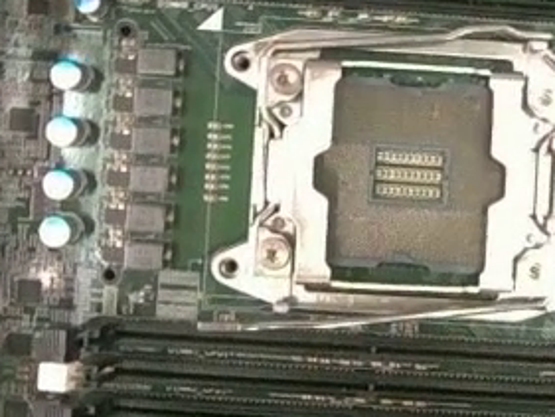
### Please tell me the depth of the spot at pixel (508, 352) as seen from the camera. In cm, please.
21.0 cm

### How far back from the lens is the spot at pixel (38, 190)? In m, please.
0.224 m

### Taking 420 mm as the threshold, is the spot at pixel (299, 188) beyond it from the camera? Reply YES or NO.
NO

